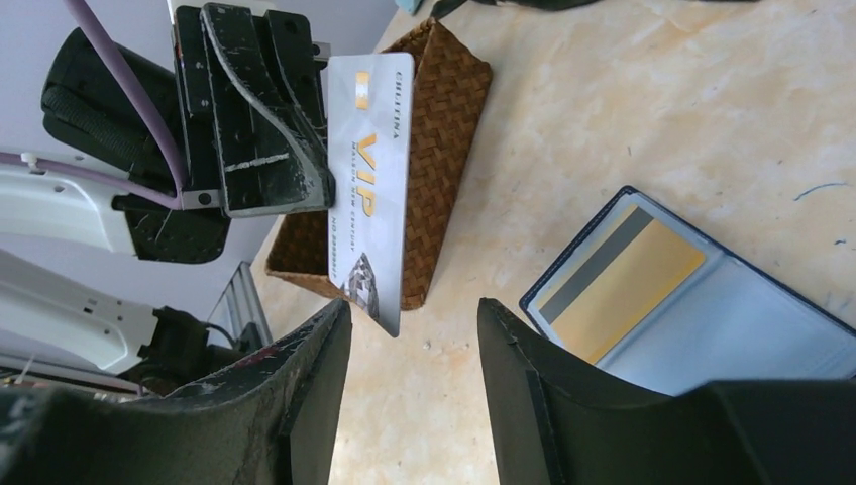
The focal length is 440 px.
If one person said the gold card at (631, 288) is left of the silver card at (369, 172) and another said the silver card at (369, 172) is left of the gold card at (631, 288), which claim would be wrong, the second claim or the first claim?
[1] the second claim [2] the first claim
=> 2
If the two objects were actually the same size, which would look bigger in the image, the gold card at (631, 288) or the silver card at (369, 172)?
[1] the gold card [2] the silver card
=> 2
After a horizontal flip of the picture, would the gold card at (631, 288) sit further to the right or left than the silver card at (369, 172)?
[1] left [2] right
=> 1
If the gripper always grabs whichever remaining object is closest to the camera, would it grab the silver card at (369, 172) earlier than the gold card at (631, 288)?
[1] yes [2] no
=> 1
